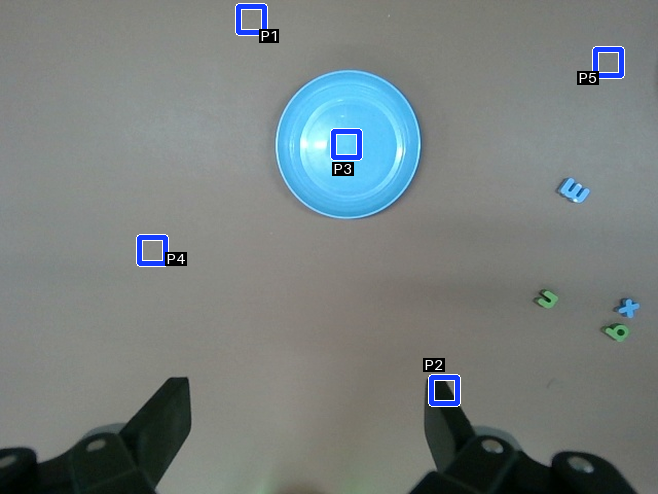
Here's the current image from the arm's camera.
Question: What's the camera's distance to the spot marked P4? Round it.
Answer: 62 cm

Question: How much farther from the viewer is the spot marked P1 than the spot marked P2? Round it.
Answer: 41 cm

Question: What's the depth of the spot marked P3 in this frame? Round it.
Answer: 57 cm

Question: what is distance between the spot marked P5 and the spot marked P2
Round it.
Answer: 60 cm

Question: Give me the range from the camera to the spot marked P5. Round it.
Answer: 54 cm

